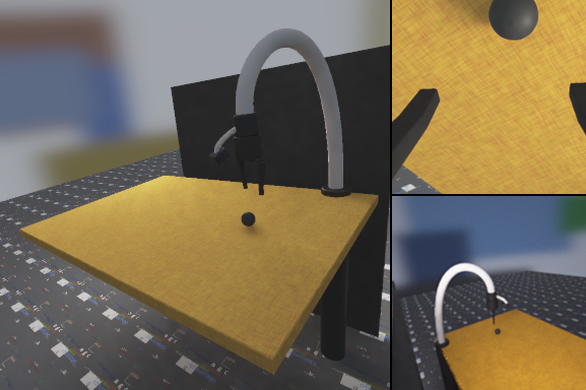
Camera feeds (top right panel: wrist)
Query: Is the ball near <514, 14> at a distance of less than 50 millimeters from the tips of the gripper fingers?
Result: no
